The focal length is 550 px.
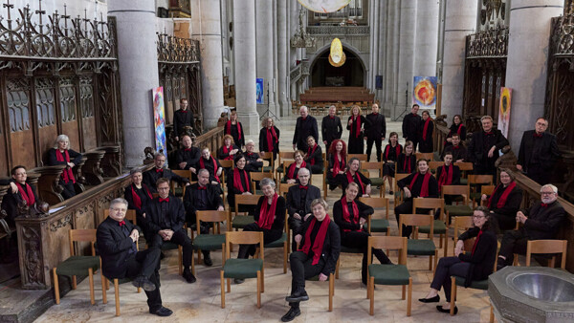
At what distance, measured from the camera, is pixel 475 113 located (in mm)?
16656

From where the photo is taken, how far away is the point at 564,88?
34.9 feet

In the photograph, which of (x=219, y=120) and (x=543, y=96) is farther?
(x=219, y=120)

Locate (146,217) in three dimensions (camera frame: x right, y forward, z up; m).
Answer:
(-2.00, 7.84, -0.80)

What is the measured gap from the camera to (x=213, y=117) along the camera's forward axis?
18500 mm

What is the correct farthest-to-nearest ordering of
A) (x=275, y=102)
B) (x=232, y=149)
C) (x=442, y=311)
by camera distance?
(x=275, y=102) → (x=232, y=149) → (x=442, y=311)

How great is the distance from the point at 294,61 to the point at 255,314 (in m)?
35.7

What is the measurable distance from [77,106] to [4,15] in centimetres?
216

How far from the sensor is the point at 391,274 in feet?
21.4

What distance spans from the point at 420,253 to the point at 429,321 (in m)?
1.15

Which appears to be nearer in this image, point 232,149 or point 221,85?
point 232,149

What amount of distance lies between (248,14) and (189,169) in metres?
12.7

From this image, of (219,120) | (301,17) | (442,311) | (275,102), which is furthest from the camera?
(301,17)

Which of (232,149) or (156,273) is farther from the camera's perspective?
(232,149)

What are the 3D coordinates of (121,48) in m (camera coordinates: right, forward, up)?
(-3.39, 11.27, 2.33)

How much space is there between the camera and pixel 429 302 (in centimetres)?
686

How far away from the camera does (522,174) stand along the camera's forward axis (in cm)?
972

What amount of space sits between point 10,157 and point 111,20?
3.66 metres

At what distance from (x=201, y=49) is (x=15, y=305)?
12672 millimetres

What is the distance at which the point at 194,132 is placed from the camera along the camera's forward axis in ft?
52.9

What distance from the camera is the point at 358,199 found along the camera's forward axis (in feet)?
27.8

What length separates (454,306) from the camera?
259 inches

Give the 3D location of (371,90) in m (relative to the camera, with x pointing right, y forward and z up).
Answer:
(6.64, 43.03, 5.59)
